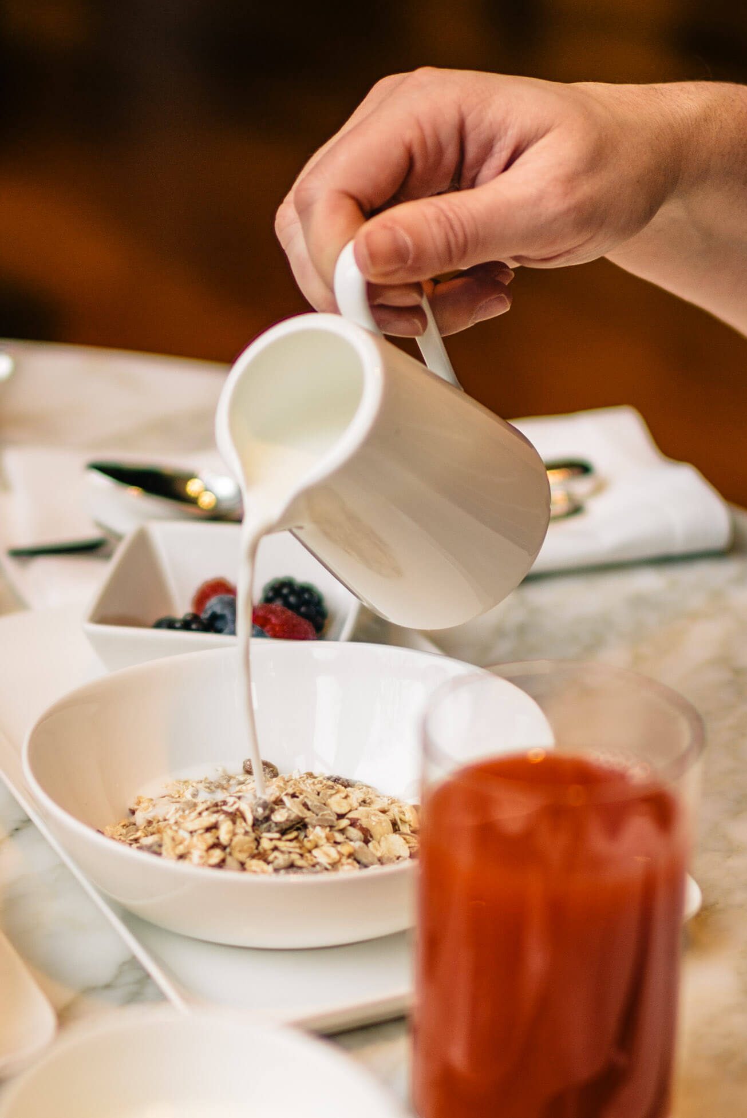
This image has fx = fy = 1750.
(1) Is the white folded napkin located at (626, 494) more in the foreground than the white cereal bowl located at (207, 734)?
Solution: no
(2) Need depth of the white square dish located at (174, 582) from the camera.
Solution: ~26.2 in
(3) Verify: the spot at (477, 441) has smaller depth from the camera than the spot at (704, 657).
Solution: yes
